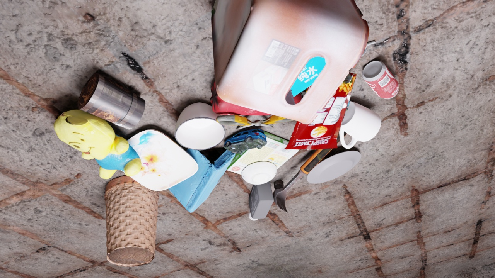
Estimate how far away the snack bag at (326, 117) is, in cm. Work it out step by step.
Endpoints: (349, 72), (329, 148)
Actual span: about 18.0 cm
Span in the image = sqrt((349 - 329)^2 + (148 - 72)^2) = 79 px
Focal length: about 350 px
Distance from the camera = focal length * actual span / span in the image = 350 * 18.0 / 79 = 79.7 cm
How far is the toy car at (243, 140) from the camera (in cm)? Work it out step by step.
Endpoints: (224, 147), (266, 135)
Actual span: about 11.2 cm
Span in the image = sqrt((266 - 224)^2 + (147 - 135)^2) = 44 px
Distance from the camera = focal length * actual span / span in the image = 350 * 11.2 / 44 = 89.1 cm
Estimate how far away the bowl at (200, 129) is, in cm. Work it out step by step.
Endpoints: (174, 132), (225, 132)
Actual span: about 11.7 cm
Span in the image = 225 - 174 = 51 px
Distance from the camera = focal length * actual span / span in the image = 350 * 11.7 / 51 = 80.3 cm
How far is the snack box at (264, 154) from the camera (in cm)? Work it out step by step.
Endpoints: (227, 169), (298, 150)
Actual span: about 20.8 cm
Span in the image = sqrt((298 - 227)^2 + (169 - 150)^2) = 73 px
Distance from the camera = focal length * actual span / span in the image = 350 * 20.8 / 73 = 99.7 cm
